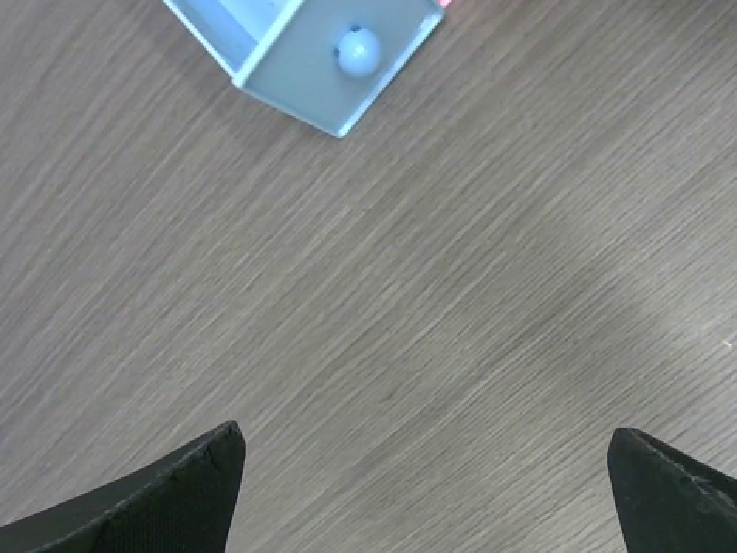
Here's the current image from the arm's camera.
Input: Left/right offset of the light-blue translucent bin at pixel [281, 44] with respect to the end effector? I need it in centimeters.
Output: left 5.4 centimeters
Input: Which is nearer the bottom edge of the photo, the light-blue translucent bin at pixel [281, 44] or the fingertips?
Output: the fingertips
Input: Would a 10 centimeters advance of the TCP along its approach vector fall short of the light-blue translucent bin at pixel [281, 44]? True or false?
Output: true
